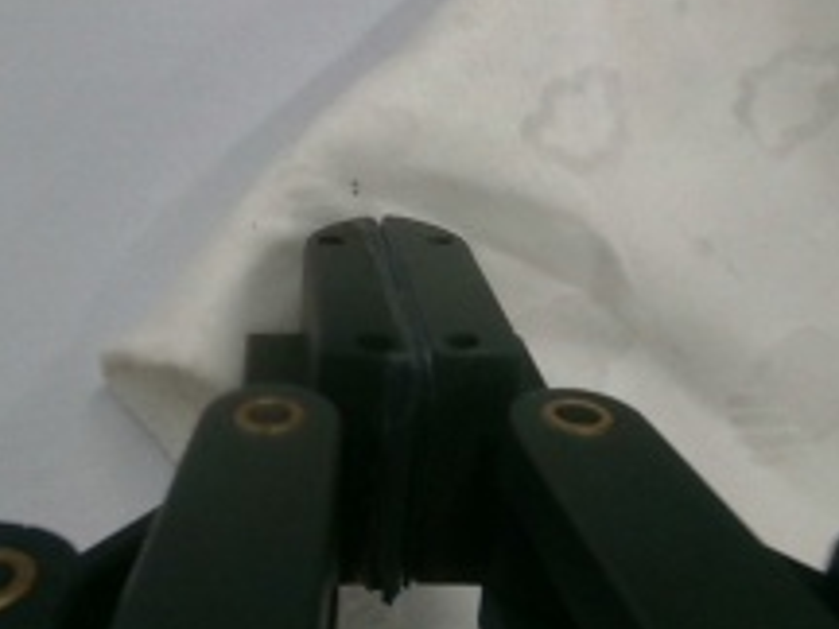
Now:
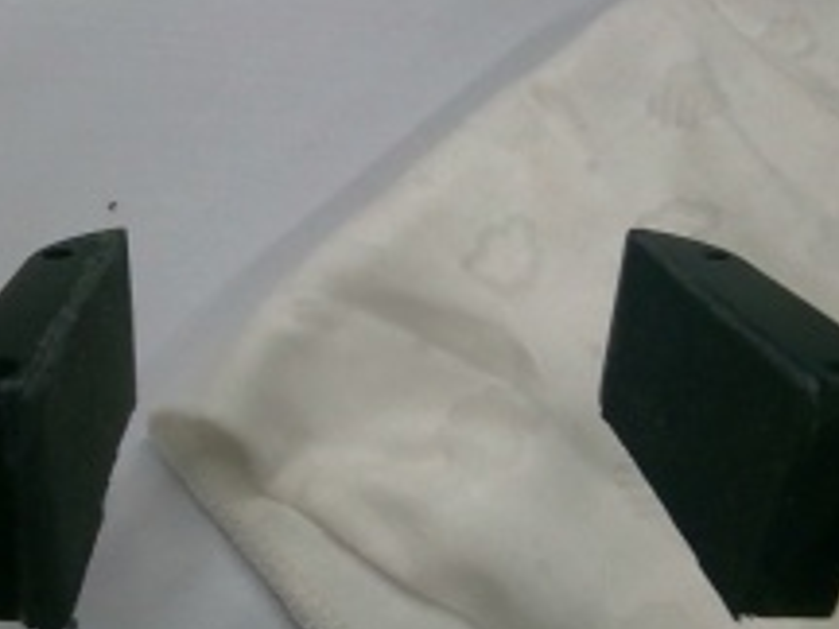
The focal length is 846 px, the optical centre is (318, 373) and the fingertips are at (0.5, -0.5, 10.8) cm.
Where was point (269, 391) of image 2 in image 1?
[257, 317]
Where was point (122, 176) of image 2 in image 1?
[71, 49]
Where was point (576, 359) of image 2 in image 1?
[677, 258]
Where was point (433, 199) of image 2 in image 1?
[477, 45]
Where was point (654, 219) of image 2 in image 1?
[768, 71]
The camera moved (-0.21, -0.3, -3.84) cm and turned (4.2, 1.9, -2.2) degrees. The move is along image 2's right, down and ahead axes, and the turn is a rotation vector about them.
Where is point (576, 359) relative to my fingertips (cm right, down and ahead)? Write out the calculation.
In image 1: (677, 258)
Lens distortion: small
With the camera's turn undone = (677, 258) rotated by (-4.2, -1.9, 2.2) degrees = (645, 335)
Disparity in x = 645 - 576 = 69 px
Pixels from centre = 645 - 318 = 327 px
Depth = (focal length · move right - pixels from centre · move ahead) / disparity = (846 · (-0.21) - 327 · (-3.84)) / 69 = (-177.66 - (-1255.68)) / 69 = 1078.02 / 69 = 15.6 cm
Right of the camera = (x - centre x) · depth / focal length = (576 - 318) · 15.6 / 846 = 4.8 cm
Down from the camera = (y - centre y) · depth / focal length = (359 - 373) · 15.6 / 846 = -0.3 cm
From the fingertips = (right, down, depth) - fingertips = (4.8, -0.3, 15.6) - (0.5, -0.5, 10.8) = (4.3, 0.2, 4.8) cm
Would the fingertips close on that exact spot? no
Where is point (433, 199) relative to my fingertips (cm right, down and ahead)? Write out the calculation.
In image 1: (477, 45)
Lens distortion: small
With the camera's turn undone = (477, 45) rotated by (-4.2, -1.9, 2.2) degrees = (455, 122)
Disparity in y = 122 - 199 = -77 px
Pixels from centre = 122 - 373 = -251 px
Depth = (focal length · move down - pixels from centre · move ahead) / disparity = (846 · (-0.3) - (-251) · (-3.84)) / (-77) = (-253.8 - 963.84) / (-77) = -1217.64 / (-77) = 15.8 cm
Right of the camera = (x - centre x) · depth / focal length = (433 - 318) · 15.8 / 846 = 2.1 cm
Down from the camera = (y - centre y) · depth / focal length = (199 - 373) · 15.8 / 846 = -3.2 cm
From the fingertips = (right, down, depth) - fingertips = (2.1, -3.2, 15.8) - (0.5, -0.5, 10.8) = (1.6, -2.7, 5.0) cm
Would the fingertips close on that exact spot? no
